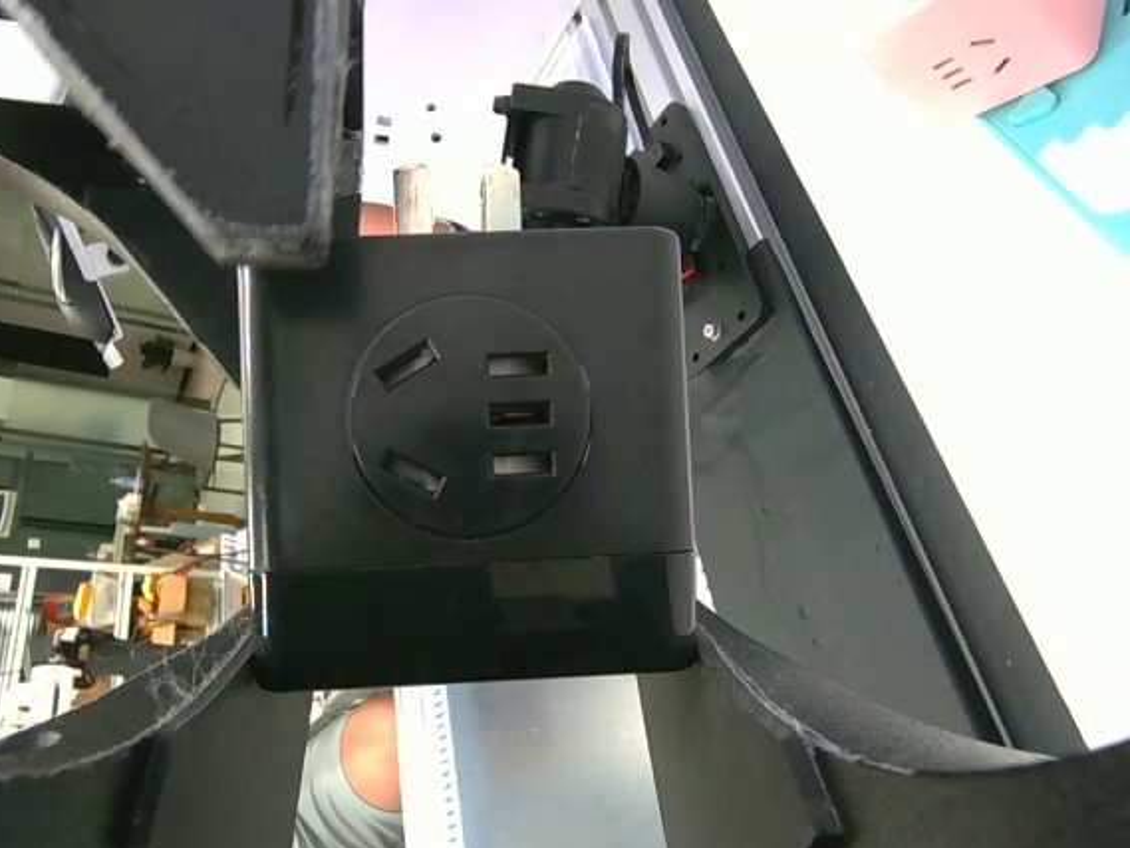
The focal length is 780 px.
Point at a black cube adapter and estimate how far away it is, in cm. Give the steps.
Position in the image: (475, 425)
Edges: (457, 236), (479, 680)
Size in pixels = √((479 - 457)² + (680 - 236)²) = 445 px
True size ≈ 5.9 cm
Distance from the camera = focal length · true size / size in pixels = 780 · 5.9 / 445 = 10.3 cm
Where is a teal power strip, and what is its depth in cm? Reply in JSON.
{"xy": [1071, 128], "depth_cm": 27.3}
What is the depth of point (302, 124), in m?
0.080
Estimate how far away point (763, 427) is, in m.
0.433
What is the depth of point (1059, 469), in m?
0.301
